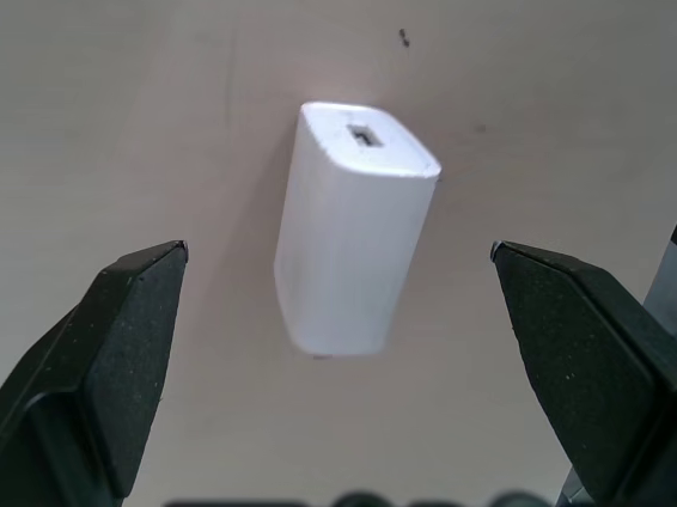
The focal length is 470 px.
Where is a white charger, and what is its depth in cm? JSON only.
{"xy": [361, 175], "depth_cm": 9.4}
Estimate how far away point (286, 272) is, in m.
0.128
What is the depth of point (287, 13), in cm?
10.8
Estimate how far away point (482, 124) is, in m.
0.130
